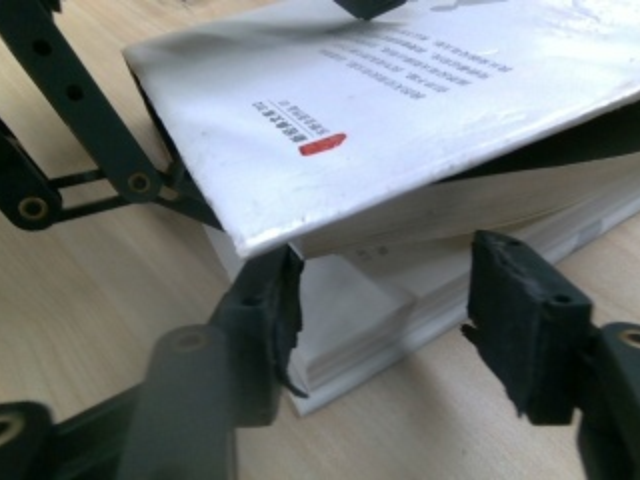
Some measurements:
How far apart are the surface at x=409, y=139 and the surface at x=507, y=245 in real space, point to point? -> 1.3 inches
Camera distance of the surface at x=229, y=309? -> 2.8 inches
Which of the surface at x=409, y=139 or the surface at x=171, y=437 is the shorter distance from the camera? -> the surface at x=171, y=437
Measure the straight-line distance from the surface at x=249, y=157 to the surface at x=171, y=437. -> 1.7 inches
